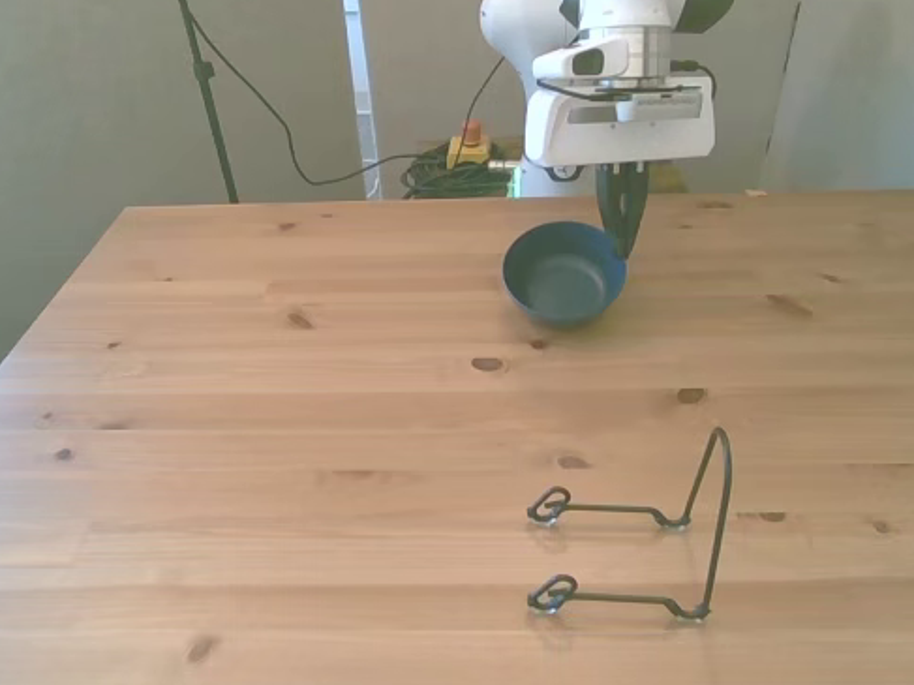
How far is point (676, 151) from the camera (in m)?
0.730
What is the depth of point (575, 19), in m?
0.746
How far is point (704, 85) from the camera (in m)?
0.728
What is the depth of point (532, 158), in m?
0.698
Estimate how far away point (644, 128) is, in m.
0.713
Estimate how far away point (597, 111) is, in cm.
69.6
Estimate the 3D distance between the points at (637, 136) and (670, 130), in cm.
3.8
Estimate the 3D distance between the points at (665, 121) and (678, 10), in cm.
12.3
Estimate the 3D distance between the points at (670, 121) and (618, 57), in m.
0.097
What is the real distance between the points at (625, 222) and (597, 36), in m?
0.182
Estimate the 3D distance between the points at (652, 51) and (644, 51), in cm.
0.8
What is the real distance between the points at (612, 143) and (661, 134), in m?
0.055
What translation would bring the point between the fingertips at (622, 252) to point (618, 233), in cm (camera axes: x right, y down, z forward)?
-0.8, -1.9, -1.9
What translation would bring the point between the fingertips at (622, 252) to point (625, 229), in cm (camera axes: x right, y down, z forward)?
0.0, -2.2, -1.7
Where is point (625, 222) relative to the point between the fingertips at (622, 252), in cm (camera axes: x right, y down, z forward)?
0.0, -3.0, -1.8
